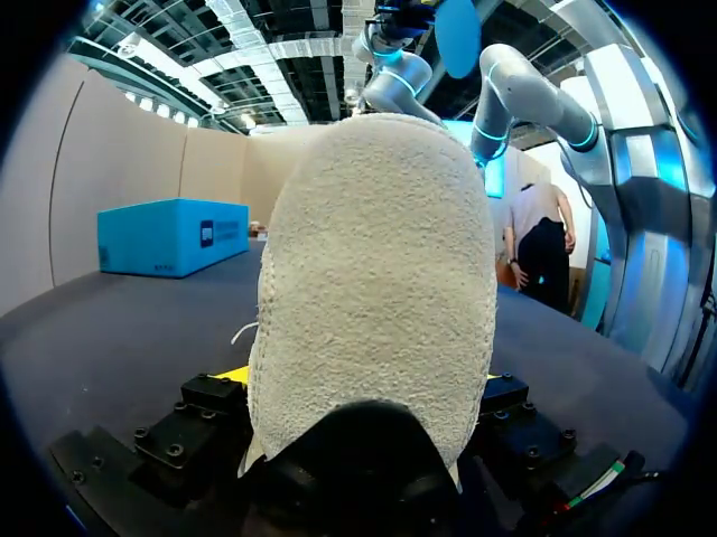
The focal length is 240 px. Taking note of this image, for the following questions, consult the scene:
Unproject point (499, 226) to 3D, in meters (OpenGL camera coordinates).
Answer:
(1.393, 0.465, -1.983)

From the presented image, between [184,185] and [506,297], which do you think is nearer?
[506,297]

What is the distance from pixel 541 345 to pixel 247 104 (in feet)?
21.322

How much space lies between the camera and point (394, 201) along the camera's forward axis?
0.052 metres

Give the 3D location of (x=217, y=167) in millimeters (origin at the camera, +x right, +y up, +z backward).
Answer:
(-1486, 1148, -2040)

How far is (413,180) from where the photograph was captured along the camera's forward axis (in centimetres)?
5.2

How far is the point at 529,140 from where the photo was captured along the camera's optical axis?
131.51 inches

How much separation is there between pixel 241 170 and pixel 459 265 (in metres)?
2.881

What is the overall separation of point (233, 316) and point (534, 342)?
1.089ft

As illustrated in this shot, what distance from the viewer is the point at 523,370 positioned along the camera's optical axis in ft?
0.496

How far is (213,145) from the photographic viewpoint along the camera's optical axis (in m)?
1.916

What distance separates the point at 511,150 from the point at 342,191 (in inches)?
112.05

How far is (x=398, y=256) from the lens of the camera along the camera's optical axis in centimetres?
5.2

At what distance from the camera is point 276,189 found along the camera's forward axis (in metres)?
2.371

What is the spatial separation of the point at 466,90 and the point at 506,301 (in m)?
5.603

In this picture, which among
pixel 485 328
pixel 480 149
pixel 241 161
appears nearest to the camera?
pixel 485 328

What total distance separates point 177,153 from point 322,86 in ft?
13.632

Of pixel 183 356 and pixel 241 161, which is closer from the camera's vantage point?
pixel 183 356

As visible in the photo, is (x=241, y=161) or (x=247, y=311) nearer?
(x=247, y=311)

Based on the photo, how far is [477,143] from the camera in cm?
50.1

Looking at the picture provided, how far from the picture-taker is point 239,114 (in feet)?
14.716

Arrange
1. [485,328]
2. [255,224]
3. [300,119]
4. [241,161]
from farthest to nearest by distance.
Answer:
[300,119], [241,161], [255,224], [485,328]

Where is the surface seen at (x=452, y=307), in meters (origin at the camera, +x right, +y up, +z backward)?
(0.022, -0.008, -0.052)
